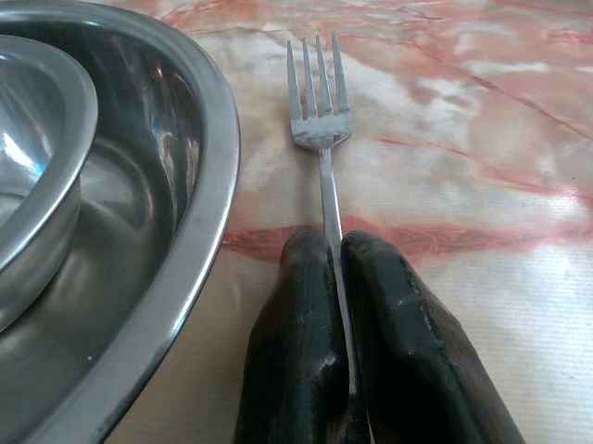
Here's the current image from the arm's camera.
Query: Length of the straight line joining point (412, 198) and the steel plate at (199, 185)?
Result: They're about 7.7 cm apart.
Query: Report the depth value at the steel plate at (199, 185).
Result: About 7.6 cm.
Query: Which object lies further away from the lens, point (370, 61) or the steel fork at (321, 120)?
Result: Point (370, 61), by depth.
